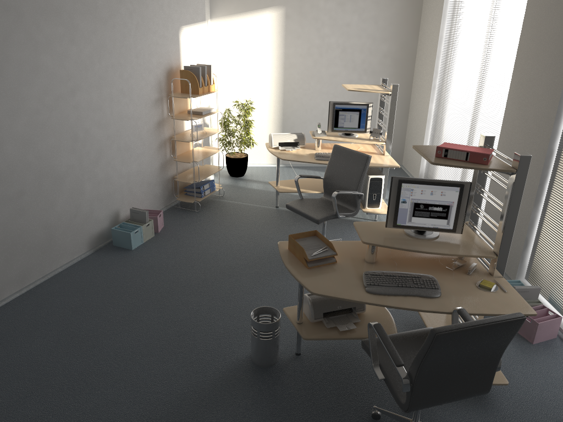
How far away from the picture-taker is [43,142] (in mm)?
4154

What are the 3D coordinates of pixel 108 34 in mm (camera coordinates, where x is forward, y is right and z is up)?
(4623, -1640, 1676)

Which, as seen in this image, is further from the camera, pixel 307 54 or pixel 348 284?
pixel 307 54

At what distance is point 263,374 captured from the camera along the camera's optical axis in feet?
11.0

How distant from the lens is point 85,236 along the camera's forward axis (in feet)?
15.8

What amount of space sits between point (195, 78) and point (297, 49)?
2127 mm

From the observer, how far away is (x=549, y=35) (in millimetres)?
4006

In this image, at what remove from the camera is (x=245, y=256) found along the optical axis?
4914 mm

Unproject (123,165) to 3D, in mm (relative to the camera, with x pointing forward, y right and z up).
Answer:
(5154, -1665, 480)

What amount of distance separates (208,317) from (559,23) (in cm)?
366

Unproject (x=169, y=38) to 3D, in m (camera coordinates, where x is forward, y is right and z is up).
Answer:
(5.48, -1.26, 1.94)

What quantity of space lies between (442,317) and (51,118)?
3.64m

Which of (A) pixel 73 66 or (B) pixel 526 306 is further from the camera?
(A) pixel 73 66

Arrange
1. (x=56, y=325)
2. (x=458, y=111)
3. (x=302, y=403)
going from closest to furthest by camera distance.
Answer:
(x=302, y=403), (x=56, y=325), (x=458, y=111)

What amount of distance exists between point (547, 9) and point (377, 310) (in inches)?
113

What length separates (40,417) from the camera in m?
2.96

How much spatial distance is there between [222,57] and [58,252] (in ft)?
12.5

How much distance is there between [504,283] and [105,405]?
2661mm

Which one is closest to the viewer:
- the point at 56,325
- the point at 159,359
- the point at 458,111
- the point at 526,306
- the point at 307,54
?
the point at 526,306

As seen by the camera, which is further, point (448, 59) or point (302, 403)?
point (448, 59)

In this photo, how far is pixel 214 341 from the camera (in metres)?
3.68

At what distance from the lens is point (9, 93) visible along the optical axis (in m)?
3.78

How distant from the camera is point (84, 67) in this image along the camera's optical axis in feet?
14.5
